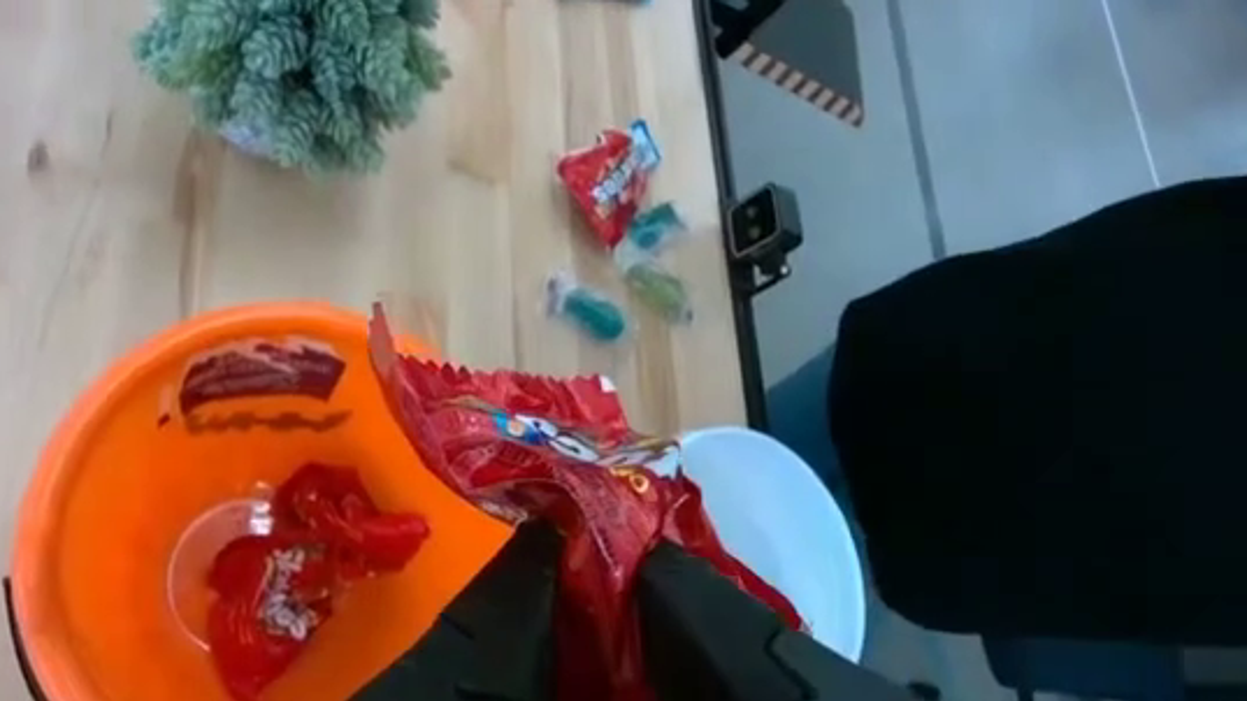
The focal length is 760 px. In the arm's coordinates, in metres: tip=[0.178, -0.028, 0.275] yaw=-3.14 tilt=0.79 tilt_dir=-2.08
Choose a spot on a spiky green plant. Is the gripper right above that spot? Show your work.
Spiky green plant: pixel (307, 73)
Going straight down, the gripper lands at: (284, 639)
Gap right in the picture ≈ -0.028 m, after correcting for the viewing angle (in raw pixels, the point is right of the landing spot)
Gap up in the picture ≈ 0.237 m
Picture right, in the arm's axes = (cos(yaw), sin(yaw)) = (cos(-3.14), sin(-3.14)) = (-1.000, -0.002)
Picture up, in the arm's axes = (-sin(yaw), cos(yaw)) = (0.002, -1.000)
Move = gap right · picture right + gap up · picture up = -0.028 · (-1.000, -0.002) + 0.237 · (0.002, -1.000) = (0.028, -0.237) m
New position = tip + move = (0.178, -0.028) + (0.028, -0.237) = (0.206, -0.265) m
Distance to move = √(0.028² + (-0.237)²) = 0.239 m
Lined up (within 0.02 m)? 0.239 ≥ 0.02, so no
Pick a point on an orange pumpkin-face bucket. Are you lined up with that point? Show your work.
Orange pumpkin-face bucket: pixel (240, 398)
Going straight down, the gripper lands at: (284, 639)
Gap right in the picture ≈ -0.036 m
Gap up in the picture ≈ 0.088 m
Picture right, in the arm's axes = (cos(yaw), sin(yaw)) = (cos(-3.14), sin(-3.14)) = (-1.000, -0.002)
Picture up, in the arm's axes = (-sin(yaw), cos(yaw)) = (0.002, -1.000)
Move = gap right · picture right + gap up · picture up = -0.036 · (-1.000, -0.002) + 0.088 · (0.002, -1.000) = (0.036, -0.088) m
New position = tip + move = (0.178, -0.028) + (0.036, -0.088) = (0.214, -0.116) m
Distance to move = √(0.036² + (-0.088)²) = 0.095 m
Lined up (within 0.02 m)? 0.095 ≥ 0.02, so no
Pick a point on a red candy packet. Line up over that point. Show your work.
Red candy packet: pixel (528, 442)
Going straight down, the gripper lands at: (284, 639)
Gap right in the picture ≈ -0.008 m, after correcting for the viewing angle (in raw pixels, the point is right of the landing spot)
Gap up in the picture ≈ 0.018 m
Picture right, in the arm's axes = (cos(yaw), sin(yaw)) = (cos(-3.14), sin(-3.14)) = (-1.000, -0.002)
Picture up, in the arm's axes = (-sin(yaw), cos(yaw)) = (0.002, -1.000)
Move = gap right · picture right + gap up · picture up = -0.008 · (-1.000, -0.002) + 0.018 · (0.002, -1.000) = (0.008, -0.018) m
New position = tip + move = (0.178, -0.028) + (0.008, -0.018) = (0.186, -0.046) m
Distance to move = √(0.008² + (-0.018)²) = 0.01970 m
Already lined up (within 0.02 m)? 0.01970 < 0.02, so yes
